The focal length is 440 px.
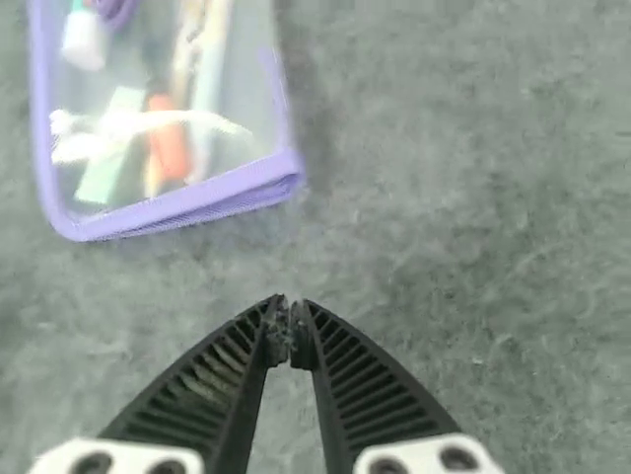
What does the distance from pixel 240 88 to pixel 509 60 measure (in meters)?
0.143

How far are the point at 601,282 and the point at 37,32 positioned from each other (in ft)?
1.043

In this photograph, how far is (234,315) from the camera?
7.85 inches

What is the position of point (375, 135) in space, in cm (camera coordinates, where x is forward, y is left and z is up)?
(22.6, -2.5, 5.2)

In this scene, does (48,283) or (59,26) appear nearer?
(48,283)

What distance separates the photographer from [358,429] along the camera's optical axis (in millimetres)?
85

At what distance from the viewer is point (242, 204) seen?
20.1 cm

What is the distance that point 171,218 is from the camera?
0.198 meters

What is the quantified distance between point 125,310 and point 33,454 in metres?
0.068

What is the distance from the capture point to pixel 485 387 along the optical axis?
0.610 ft

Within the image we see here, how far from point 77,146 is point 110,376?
4.54 inches

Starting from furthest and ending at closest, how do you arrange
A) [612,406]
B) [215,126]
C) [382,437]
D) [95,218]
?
[215,126]
[95,218]
[612,406]
[382,437]

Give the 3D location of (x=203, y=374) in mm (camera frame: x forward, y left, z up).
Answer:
(98, 27, -30)

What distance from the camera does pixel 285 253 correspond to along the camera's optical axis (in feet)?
0.682

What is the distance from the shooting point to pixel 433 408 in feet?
0.289

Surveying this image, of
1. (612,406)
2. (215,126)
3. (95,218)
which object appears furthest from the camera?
(215,126)

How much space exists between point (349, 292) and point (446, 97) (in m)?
0.114

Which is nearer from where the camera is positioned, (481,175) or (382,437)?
(382,437)

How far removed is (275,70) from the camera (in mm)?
236

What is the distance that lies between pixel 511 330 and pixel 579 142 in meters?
0.102

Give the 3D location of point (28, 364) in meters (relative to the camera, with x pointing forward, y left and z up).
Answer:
(0.195, 0.131, -0.056)

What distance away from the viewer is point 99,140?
0.741ft

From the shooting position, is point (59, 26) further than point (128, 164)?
Yes
